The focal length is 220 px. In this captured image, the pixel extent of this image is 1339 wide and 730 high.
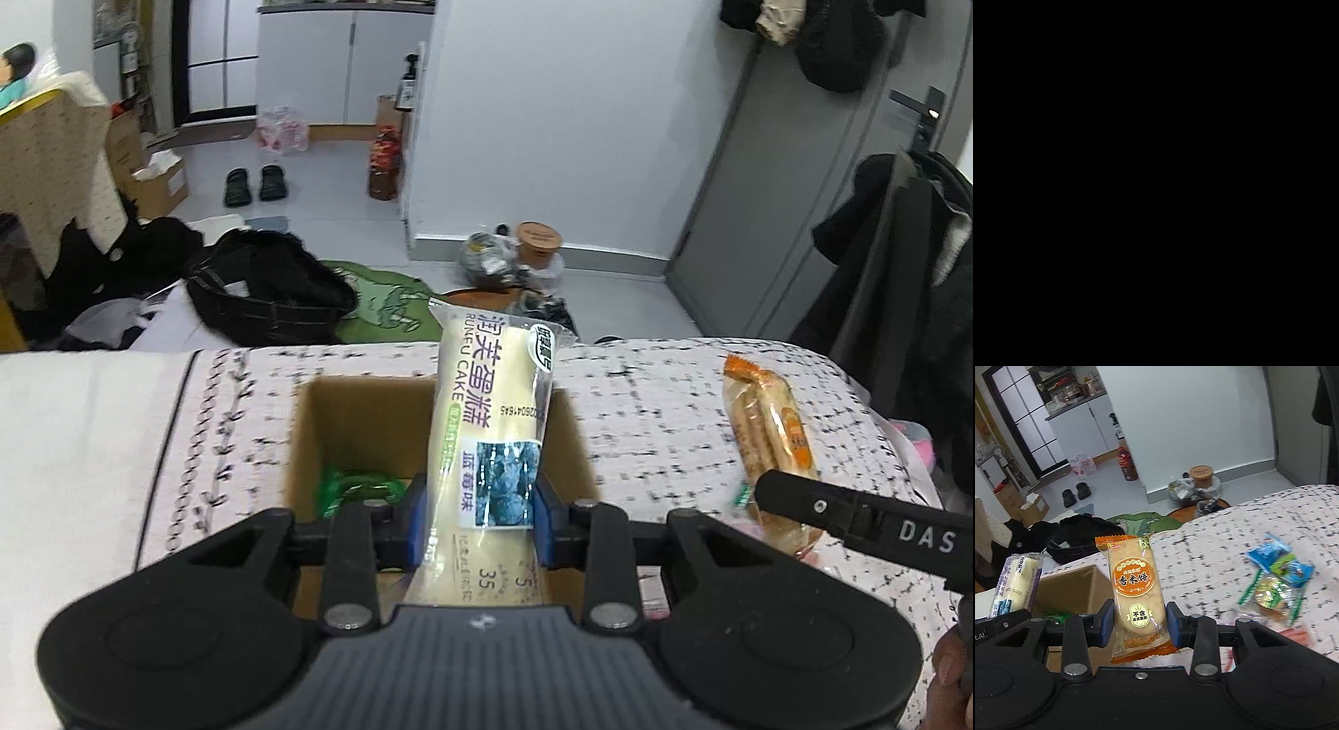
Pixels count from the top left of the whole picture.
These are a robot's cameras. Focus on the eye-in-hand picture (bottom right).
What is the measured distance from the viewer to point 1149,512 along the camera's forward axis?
4.439ft

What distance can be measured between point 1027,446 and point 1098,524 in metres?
2.36

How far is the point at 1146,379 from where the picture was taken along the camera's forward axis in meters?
0.92

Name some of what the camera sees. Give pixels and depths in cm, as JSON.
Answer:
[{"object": "cake packet", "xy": [1016, 585], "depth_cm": 19.0}, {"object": "box", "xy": [1076, 588], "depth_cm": 31.0}, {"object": "orange rice cracker packet", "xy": [1135, 588], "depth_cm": 14.0}, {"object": "patterned bed cover", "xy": [1299, 522], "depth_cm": 31.7}]

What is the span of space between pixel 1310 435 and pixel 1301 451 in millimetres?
148

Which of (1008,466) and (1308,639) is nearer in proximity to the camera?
(1308,639)

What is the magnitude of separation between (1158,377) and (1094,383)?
1.35 metres

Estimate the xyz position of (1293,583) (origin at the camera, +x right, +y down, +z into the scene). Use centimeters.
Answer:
(18.4, 4.7, 25.4)

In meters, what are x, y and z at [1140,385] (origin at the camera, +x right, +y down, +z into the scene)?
(-0.067, -0.863, 0.942)

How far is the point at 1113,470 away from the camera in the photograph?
2.01m

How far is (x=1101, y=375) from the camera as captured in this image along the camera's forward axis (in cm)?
87.2

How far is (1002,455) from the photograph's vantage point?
220.1 cm

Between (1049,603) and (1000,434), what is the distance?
313.8 cm

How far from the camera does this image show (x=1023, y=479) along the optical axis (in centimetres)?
259.0

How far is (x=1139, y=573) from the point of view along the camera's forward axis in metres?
0.14

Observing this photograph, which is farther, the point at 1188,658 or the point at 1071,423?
the point at 1071,423

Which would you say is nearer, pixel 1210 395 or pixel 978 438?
pixel 1210 395

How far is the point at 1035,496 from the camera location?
5.604ft
